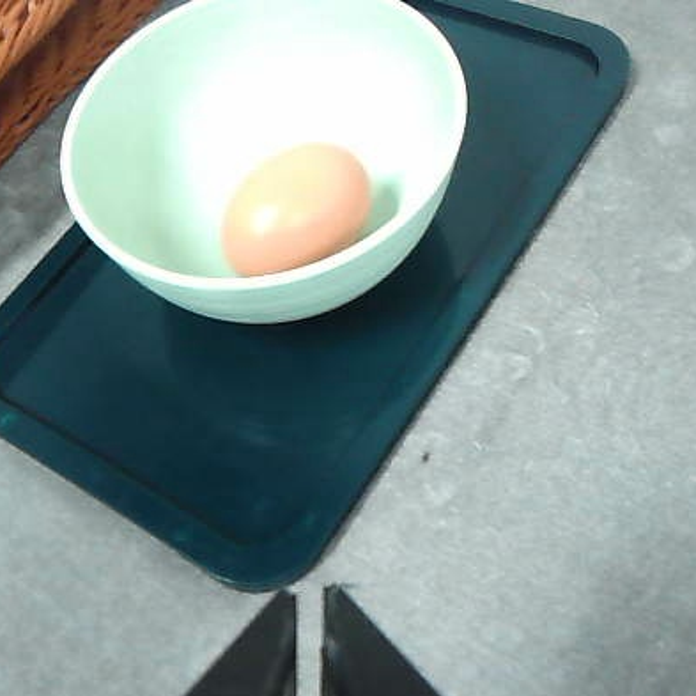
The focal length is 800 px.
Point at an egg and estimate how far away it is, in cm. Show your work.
Location: (298, 211)
Edges: (222, 231), (368, 182)
Size in pixels = √((368 − 222)² + (231 − 182)²) = 154 px
Physical size ≈ 5.3 cm
Distance = focal length × physical size ÷ size in pixels = 800 × 5.3 ÷ 154 = 27.5 cm
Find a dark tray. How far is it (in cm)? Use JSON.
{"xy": [234, 438], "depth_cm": 27.9}
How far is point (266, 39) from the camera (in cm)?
29.3
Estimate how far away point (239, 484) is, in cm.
27.1
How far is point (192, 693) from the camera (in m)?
0.091
